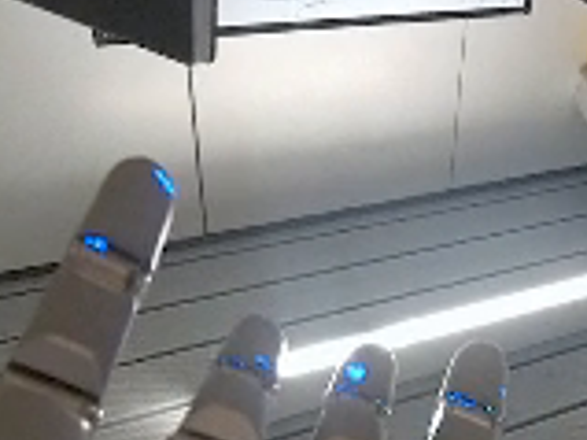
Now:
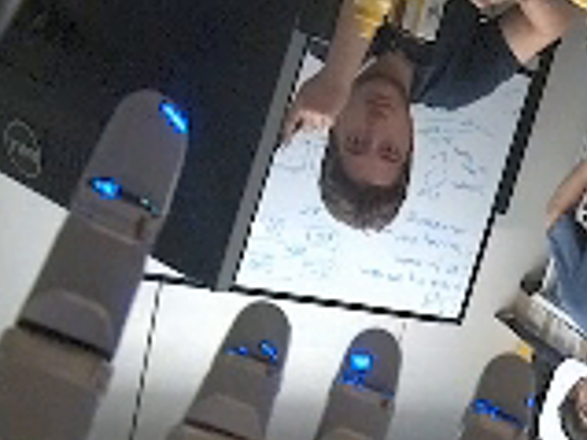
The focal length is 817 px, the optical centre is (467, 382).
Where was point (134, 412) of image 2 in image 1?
[198, 187]
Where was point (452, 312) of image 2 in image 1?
out of view
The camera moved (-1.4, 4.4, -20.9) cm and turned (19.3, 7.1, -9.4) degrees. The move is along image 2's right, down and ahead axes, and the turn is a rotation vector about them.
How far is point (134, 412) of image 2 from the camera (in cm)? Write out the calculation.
In image 1: (198, 187)
Lens distortion: small, but non-square pixels can throw off triangulation
Estimated depth ≈ 264.3 cm
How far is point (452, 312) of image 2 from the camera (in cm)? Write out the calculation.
In image 1: out of view, so can't triangulate
Estimated depth ≈ 285.4 cm
